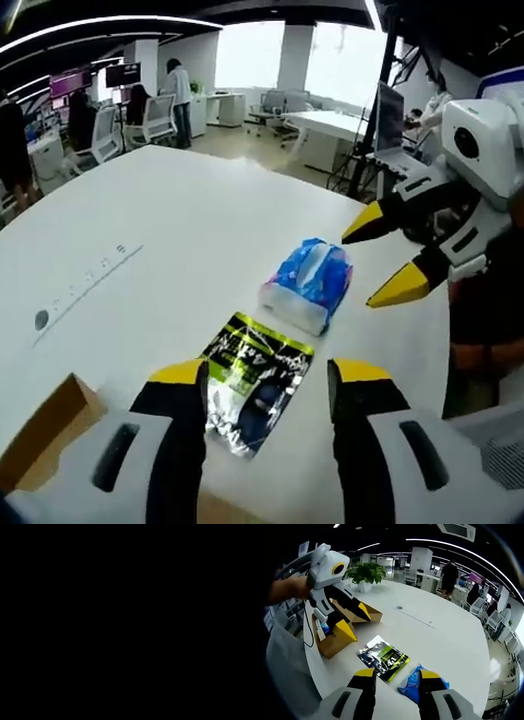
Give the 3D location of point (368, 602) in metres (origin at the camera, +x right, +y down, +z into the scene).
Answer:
(-0.198, -0.190, 0.577)

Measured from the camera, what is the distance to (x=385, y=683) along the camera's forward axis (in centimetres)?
22.1

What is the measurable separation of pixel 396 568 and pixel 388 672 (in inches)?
254.82

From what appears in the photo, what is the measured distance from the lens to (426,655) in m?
0.31

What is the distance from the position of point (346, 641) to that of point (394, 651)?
0.19m

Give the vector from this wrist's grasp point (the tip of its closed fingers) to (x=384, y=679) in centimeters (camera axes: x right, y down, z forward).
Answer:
(-4.9, 9.8, 9.9)

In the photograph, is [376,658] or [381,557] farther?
[381,557]

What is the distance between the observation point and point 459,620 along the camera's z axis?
0.52 meters

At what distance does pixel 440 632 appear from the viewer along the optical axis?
1.340 ft

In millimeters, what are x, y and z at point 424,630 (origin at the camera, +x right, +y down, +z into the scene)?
(137, 6, 409)

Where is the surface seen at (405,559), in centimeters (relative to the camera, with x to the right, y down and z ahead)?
(61.4, -466.6, 440.2)

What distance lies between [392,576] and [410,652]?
5587 mm

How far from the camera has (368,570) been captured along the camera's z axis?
22.74 inches

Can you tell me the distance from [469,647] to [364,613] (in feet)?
1.68

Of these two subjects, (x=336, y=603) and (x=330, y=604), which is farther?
(x=336, y=603)

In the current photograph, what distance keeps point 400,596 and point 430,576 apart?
2708mm

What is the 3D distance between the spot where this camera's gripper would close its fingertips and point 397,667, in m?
0.15

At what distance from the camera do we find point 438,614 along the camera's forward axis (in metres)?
0.54

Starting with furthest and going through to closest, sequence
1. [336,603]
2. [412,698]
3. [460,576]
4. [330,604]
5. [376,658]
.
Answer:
[460,576]
[336,603]
[376,658]
[412,698]
[330,604]

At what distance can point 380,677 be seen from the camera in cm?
23.2

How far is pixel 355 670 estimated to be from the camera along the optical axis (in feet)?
0.78

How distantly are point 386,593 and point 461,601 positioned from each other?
2.40m

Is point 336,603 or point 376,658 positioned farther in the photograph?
point 336,603

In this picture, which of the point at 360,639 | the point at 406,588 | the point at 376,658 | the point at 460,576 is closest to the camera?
the point at 376,658

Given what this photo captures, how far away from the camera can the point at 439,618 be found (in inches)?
19.83

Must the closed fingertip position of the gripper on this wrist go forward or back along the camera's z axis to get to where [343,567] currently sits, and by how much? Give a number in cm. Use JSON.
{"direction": "back", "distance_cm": 1.8}

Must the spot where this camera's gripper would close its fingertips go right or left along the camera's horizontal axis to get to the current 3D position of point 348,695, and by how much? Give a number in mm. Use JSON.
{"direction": "left", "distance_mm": 49}
